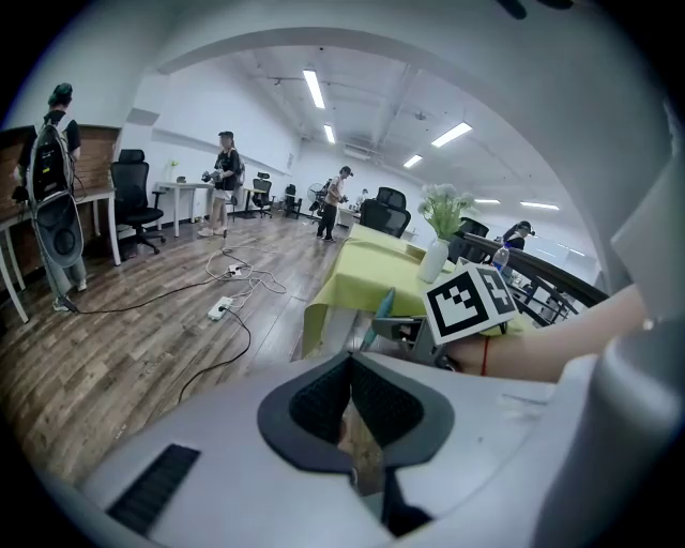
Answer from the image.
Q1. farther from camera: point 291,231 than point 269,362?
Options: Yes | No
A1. Yes

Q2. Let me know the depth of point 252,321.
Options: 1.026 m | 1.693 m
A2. 1.026 m

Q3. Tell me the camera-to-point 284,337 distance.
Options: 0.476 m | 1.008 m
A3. 1.008 m

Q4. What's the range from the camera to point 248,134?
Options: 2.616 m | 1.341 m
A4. 2.616 m

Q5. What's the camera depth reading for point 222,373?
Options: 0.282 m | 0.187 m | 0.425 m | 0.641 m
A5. 0.641 m

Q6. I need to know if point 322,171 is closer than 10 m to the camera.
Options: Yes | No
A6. Yes

